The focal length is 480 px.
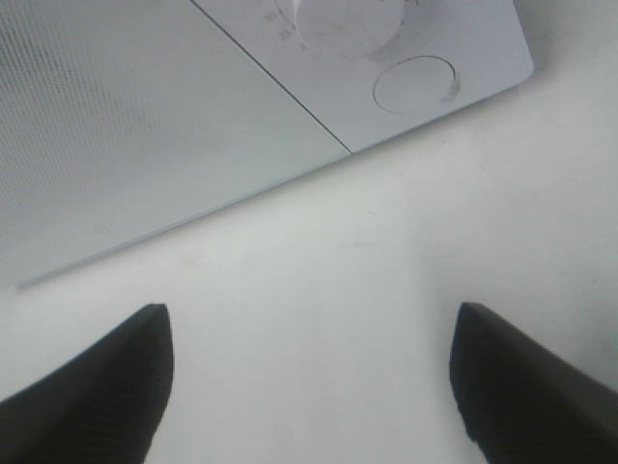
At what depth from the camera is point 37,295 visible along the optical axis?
0.438 metres

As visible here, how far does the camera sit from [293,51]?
0.188 m

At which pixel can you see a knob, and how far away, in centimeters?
(348, 25), 16.0 centimeters

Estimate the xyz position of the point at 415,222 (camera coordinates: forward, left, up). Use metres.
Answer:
(0.246, -0.055, -0.005)

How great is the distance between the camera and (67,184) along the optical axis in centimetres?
25.2

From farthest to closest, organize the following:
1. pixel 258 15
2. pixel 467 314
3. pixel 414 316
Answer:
1. pixel 414 316
2. pixel 258 15
3. pixel 467 314

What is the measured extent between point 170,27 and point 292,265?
5.91 inches

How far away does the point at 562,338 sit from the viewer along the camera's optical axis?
0.188 m

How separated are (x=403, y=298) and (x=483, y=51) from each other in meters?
0.115

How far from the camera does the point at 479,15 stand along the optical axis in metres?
0.183

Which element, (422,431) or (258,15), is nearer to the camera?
(258,15)

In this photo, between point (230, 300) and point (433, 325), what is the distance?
131 mm

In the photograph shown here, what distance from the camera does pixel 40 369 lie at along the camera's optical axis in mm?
385

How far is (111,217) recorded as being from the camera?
282 millimetres

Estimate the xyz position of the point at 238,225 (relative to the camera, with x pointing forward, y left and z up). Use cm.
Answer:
(32.2, 4.6, -0.8)

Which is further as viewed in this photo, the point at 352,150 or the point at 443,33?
the point at 352,150

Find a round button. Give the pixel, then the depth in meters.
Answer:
(413,85), 0.210 meters

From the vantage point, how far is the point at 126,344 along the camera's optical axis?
3.70 inches
